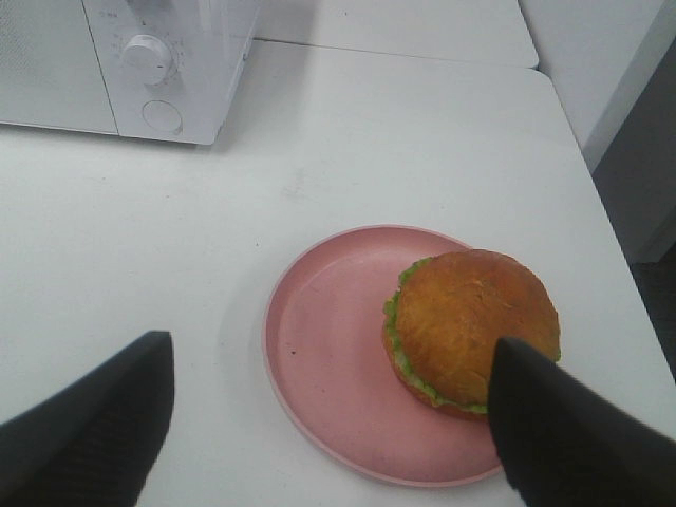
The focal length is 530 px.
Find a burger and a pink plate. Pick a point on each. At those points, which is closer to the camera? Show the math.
Burger: at (470, 322), depth ≈ 30.5 cm
Pink plate: at (318, 360), depth ≈ 38.2 cm
Comparison: 30.5 < 38.2
Answer: burger
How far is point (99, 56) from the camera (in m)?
0.452
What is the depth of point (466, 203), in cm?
50.9
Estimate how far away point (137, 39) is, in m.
0.431
